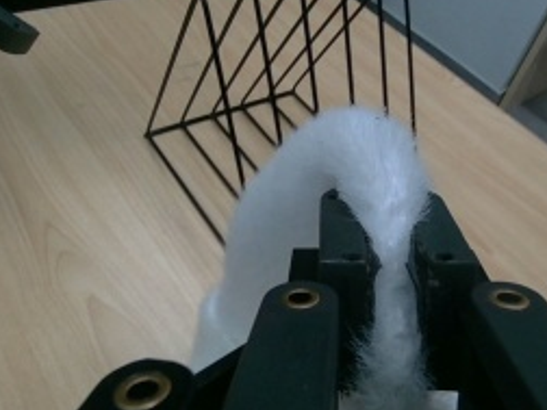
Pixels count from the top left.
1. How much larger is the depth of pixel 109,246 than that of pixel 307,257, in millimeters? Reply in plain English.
Depth difference is 259 mm.
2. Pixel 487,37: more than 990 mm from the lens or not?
Yes
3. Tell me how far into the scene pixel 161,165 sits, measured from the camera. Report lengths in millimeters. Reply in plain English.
Approximately 410 mm.
